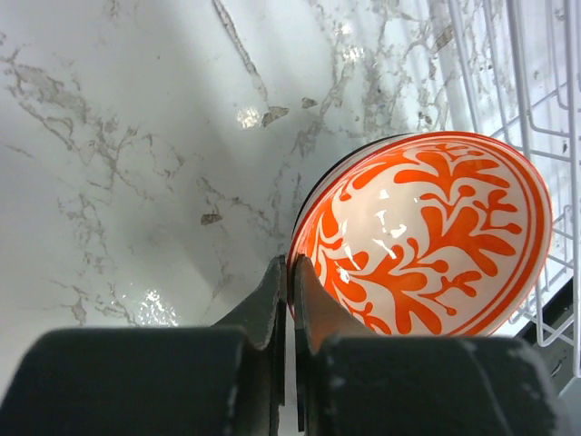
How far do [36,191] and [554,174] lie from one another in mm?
383

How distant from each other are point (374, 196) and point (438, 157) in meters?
0.038

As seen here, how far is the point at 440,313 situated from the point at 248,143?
0.132 m

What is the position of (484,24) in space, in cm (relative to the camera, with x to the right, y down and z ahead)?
(12.6, -13.0, 23.4)

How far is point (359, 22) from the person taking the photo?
191 millimetres

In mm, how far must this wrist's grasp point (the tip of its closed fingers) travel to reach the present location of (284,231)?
53

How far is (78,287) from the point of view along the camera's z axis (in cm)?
15.8

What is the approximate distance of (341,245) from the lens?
19.3cm

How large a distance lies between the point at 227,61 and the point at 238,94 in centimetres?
1.5

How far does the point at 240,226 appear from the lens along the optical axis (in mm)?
187

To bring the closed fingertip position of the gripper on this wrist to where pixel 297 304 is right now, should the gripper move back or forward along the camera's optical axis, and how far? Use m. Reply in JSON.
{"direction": "back", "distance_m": 0.054}

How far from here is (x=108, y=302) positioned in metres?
0.165

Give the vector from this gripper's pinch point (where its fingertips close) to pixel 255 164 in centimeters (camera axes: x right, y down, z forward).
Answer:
(-1.9, -4.6, 3.4)

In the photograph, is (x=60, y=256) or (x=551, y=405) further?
(x=60, y=256)

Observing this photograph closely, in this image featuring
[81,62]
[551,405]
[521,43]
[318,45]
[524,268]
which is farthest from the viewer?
[521,43]

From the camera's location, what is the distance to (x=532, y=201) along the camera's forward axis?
0.153 metres

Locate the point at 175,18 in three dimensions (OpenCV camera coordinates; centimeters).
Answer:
(-5.1, -8.6, 15.1)

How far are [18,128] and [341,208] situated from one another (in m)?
0.143

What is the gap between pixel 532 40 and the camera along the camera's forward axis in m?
0.261

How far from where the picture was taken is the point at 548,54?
0.273 m

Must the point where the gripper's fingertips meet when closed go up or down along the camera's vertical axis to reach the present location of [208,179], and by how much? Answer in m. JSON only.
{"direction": "up", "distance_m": 0.038}

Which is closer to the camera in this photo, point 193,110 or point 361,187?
point 193,110

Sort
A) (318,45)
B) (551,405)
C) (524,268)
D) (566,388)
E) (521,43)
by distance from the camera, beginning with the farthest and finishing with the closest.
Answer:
1. (566,388)
2. (521,43)
3. (318,45)
4. (524,268)
5. (551,405)

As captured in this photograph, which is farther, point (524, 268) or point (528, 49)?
point (528, 49)

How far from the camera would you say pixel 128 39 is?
5.68 inches

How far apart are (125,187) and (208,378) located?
0.474 feet

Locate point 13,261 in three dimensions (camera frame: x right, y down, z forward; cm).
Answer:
(-11.6, 1.7, 14.4)
